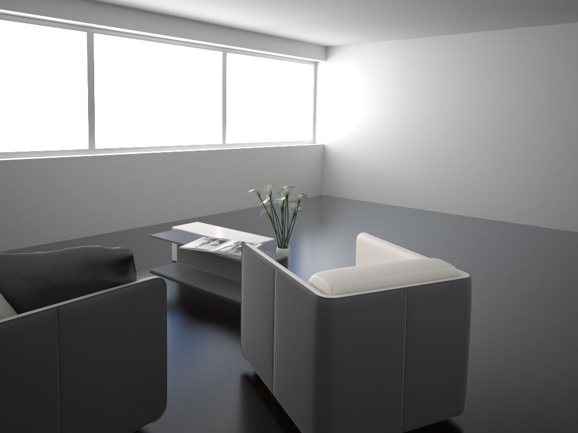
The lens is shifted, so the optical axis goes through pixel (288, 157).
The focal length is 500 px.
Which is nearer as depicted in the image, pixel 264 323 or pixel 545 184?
pixel 264 323

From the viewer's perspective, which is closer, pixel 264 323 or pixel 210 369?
pixel 264 323

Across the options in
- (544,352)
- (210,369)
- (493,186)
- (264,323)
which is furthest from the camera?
(493,186)

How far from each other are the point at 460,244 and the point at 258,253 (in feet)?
11.6

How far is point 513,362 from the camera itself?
2733mm

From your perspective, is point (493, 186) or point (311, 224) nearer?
point (311, 224)

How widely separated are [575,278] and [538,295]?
692 mm

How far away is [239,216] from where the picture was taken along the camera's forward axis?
654 centimetres

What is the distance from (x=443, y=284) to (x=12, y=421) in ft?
5.35

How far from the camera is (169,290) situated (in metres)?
3.75

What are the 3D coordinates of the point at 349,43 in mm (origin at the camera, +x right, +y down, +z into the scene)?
(954, -1800, 7889)

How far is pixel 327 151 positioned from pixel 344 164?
41 cm

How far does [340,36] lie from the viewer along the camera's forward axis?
7199 millimetres

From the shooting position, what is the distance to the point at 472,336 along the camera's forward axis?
10.0 feet

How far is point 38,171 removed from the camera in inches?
194

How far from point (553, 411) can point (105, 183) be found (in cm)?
462

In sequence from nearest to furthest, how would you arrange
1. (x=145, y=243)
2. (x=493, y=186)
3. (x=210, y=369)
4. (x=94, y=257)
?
(x=94, y=257) < (x=210, y=369) < (x=145, y=243) < (x=493, y=186)

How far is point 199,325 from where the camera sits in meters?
3.14

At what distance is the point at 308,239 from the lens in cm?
537

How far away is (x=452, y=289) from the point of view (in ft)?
6.78

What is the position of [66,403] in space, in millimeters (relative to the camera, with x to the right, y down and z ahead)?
(-785, 874, 1756)

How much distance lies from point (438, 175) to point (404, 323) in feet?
17.8

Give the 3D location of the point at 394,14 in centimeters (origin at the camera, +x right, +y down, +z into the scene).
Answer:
(120, -161, 564)
